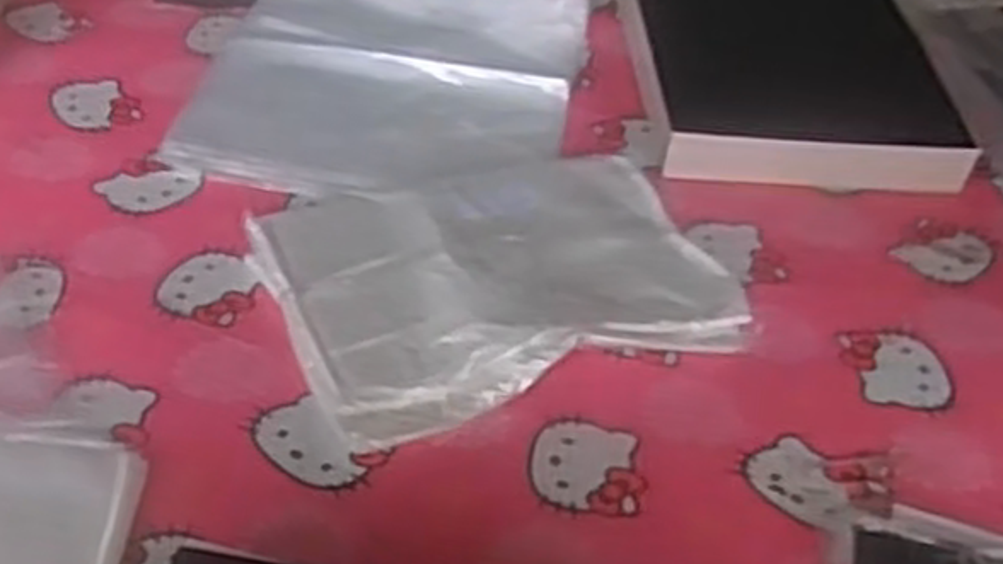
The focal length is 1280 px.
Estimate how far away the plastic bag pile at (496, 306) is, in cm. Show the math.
Edge pixels: (311, 394), (731, 272)
Actual size ≈ 31.9 cm
Size in pixels = √((731 - 311)² + (394 - 272)²) = 437 px
Distance from the camera = focal length × actual size / size in pixels = 1280 × 31.9 / 437 = 93.4 cm
